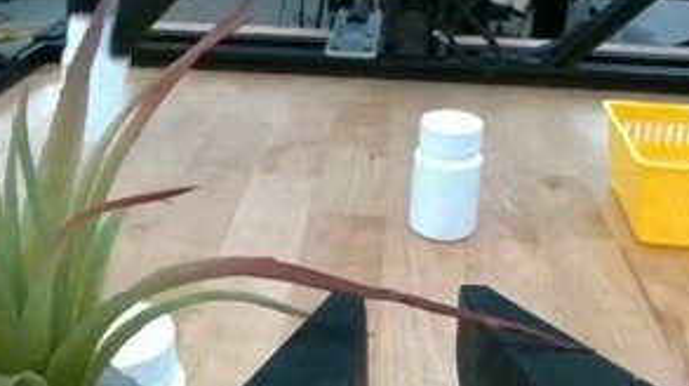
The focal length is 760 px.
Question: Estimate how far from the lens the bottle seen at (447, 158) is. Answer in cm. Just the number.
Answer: 43.9

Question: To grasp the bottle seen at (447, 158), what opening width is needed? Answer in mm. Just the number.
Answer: 38

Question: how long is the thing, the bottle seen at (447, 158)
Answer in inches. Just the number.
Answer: 3.0

